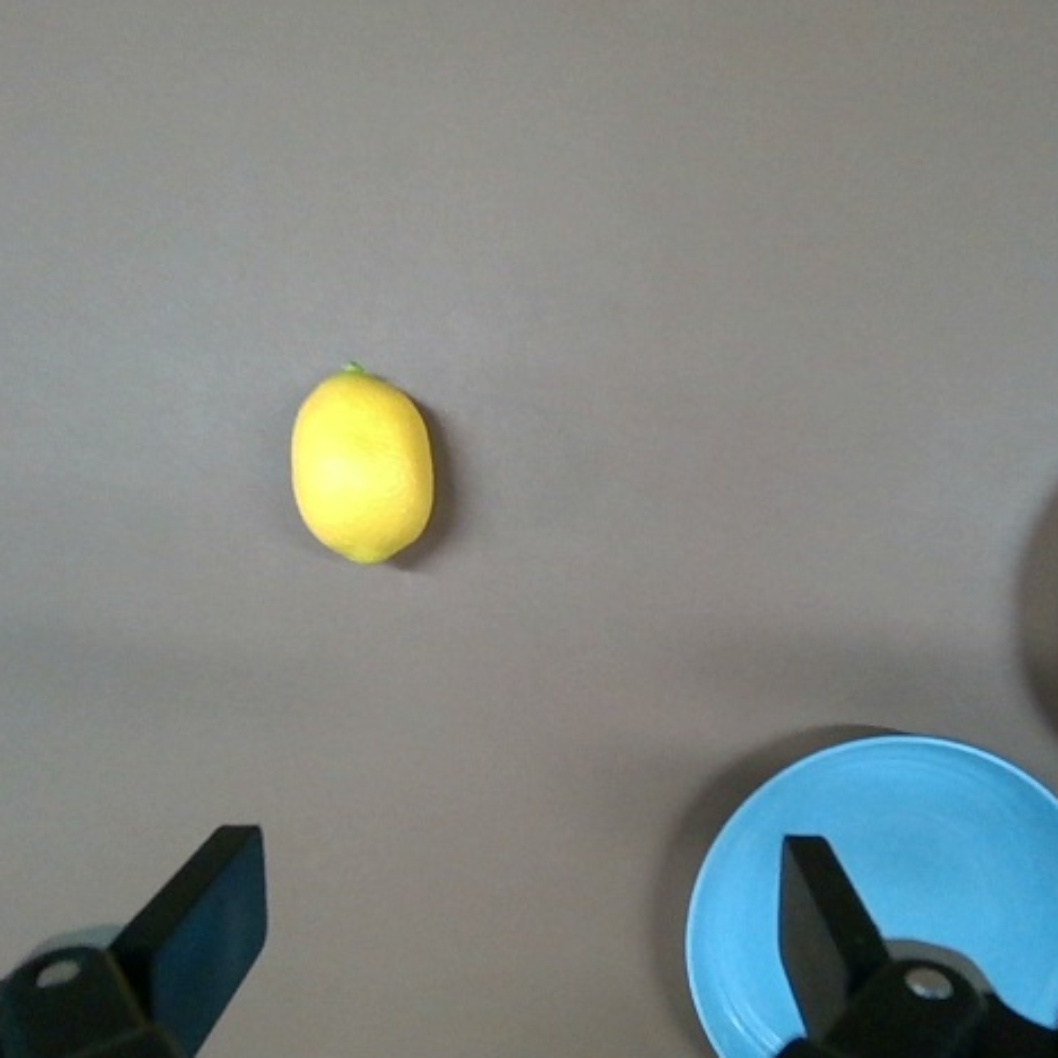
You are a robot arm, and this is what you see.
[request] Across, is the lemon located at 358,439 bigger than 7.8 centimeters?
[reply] No.
